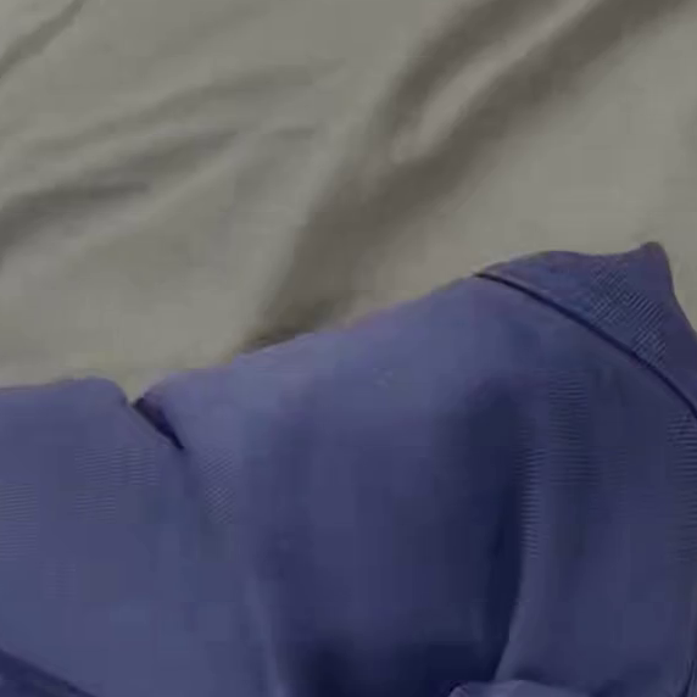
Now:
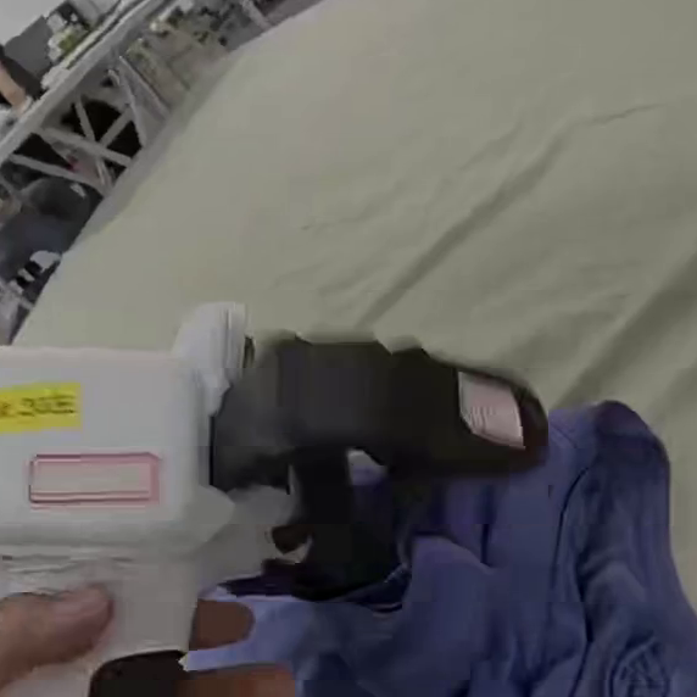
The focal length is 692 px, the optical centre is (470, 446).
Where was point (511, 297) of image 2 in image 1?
out of view
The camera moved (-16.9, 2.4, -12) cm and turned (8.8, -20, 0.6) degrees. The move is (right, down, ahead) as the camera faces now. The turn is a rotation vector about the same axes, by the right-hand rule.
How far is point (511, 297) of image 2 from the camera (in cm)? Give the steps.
Match in image 1: out of view, so can't triangulate
Estimated depth ≈ 46.4 cm
